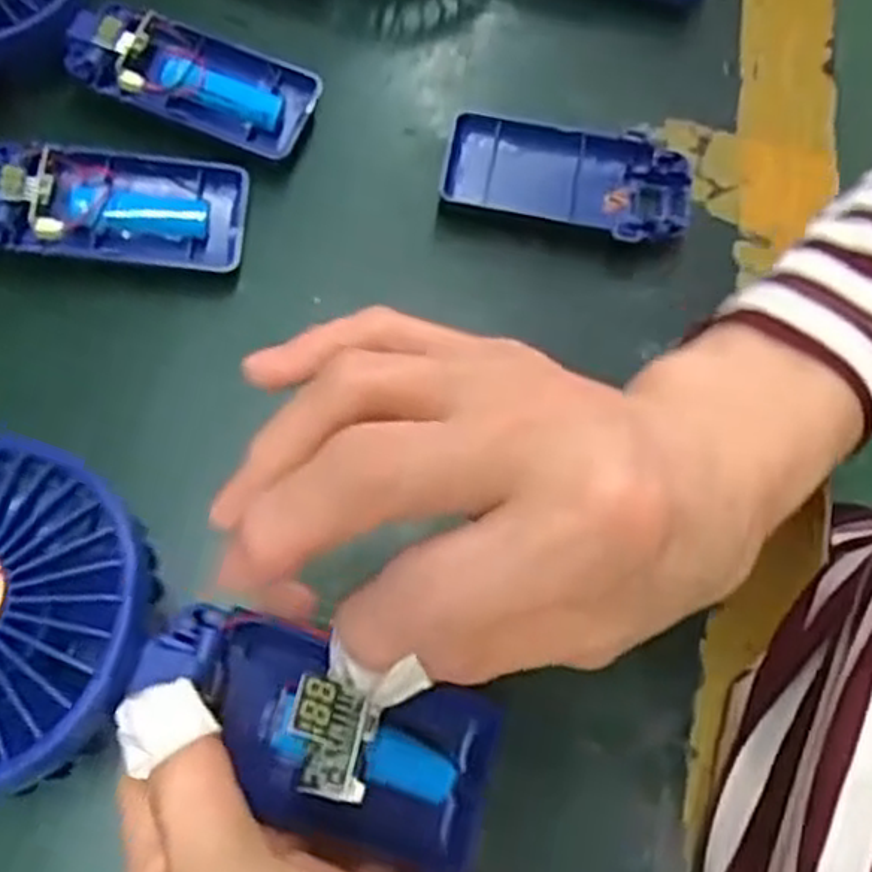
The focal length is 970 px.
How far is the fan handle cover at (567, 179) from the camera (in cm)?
37.9
